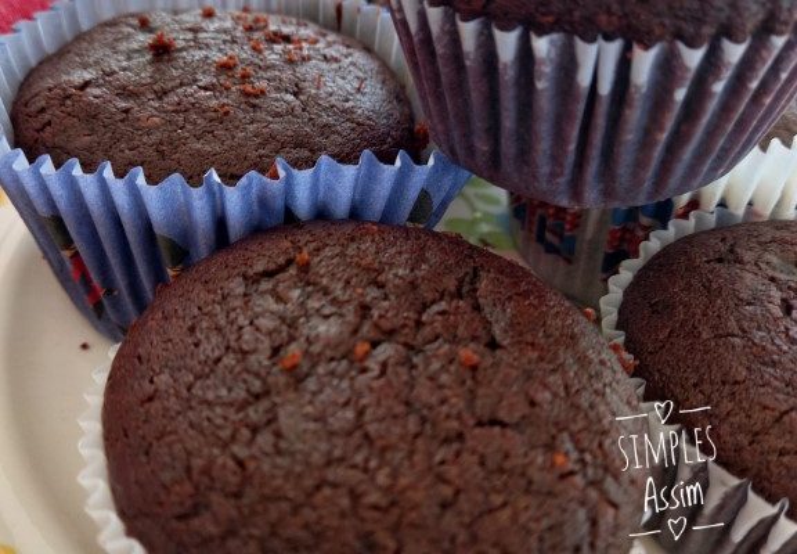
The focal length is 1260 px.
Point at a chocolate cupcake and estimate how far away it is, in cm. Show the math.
Pixel: (211, 97)
Opposite edges: (17, 97), (404, 97)
Apparent span = 404 - 17 = 387 px
Physical span: about 6.2 cm
Depth = focal length * physical span / apparent span = 1260 * 6.2 / 387 = 20.2 cm
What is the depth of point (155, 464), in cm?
16.4
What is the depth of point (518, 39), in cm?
16.7
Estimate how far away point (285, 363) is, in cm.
16.5
